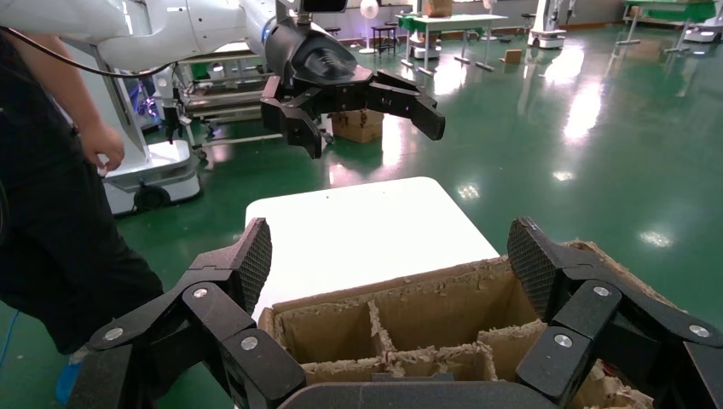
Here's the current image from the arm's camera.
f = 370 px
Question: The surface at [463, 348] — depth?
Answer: 13.3 in, roughly.

